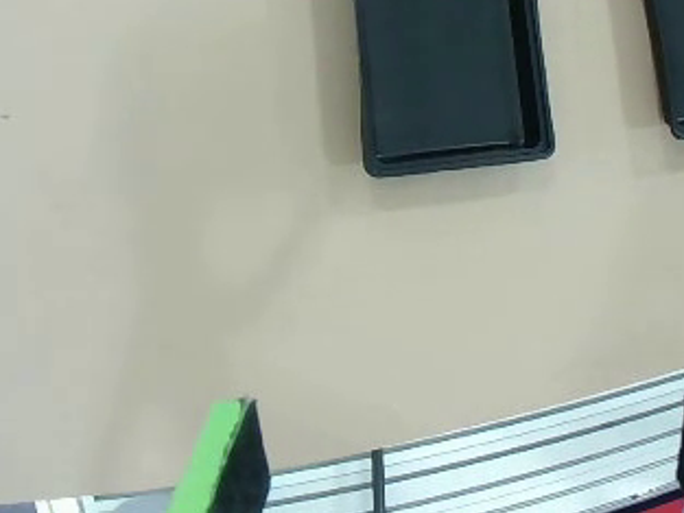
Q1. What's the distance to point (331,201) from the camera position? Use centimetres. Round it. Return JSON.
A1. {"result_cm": 56}

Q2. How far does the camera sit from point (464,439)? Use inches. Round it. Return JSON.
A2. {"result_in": 29}

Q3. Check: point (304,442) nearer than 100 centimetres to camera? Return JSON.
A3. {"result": true}

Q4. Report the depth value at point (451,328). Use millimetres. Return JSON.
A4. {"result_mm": 577}

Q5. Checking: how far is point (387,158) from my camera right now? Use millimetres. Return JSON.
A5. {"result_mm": 554}

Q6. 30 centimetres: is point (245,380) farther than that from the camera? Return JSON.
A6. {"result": true}

